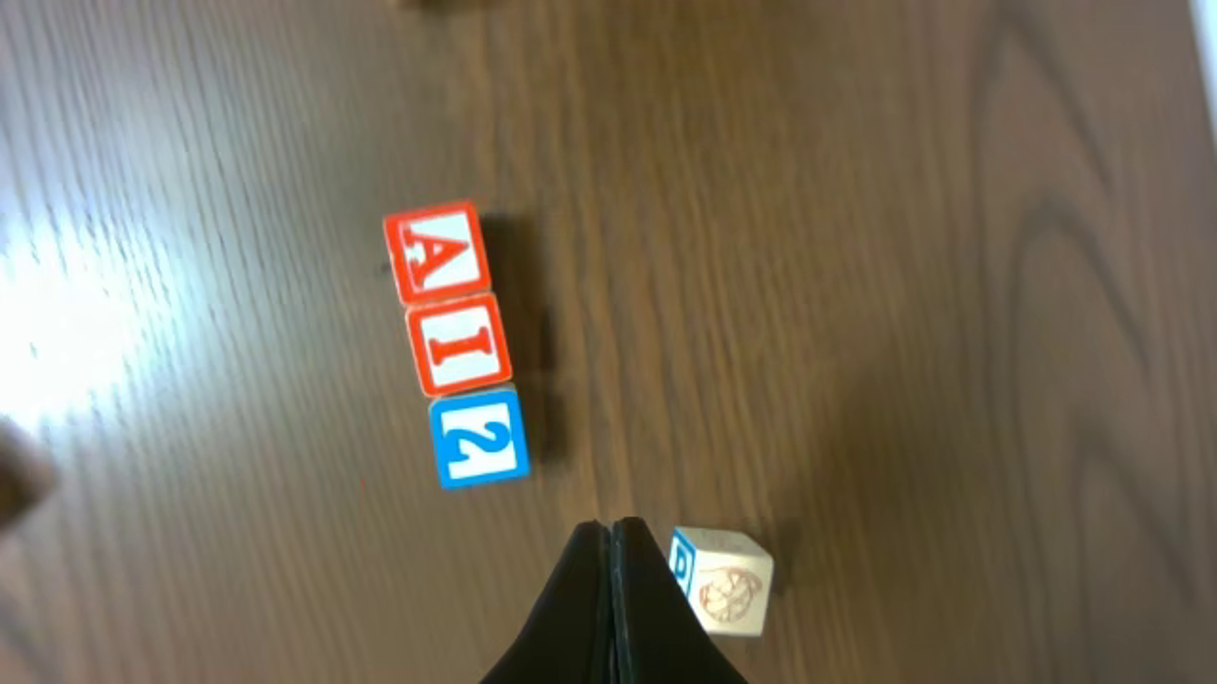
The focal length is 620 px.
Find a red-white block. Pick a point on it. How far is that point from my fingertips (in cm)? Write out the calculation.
Where the fingertips would meet: pixel (601, 565), depth ≈ 9.5 cm
Red-white block: pixel (459, 341), depth ≈ 20.0 cm
Forward = object depth - fingertip depth = 20.0 - 9.5 = 10.5 cm
Right of the fingertips ≈ -4.6 cm
Down from the fingertips ≈ -3.4 cm
Straight-line distance = √(forward² + right² + down²) = √(10.5² + (-4.6)² + (-3.4)²) = 12.0 cm
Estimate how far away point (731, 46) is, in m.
0.243
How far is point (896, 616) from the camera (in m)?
0.266
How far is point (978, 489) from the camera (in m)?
0.270
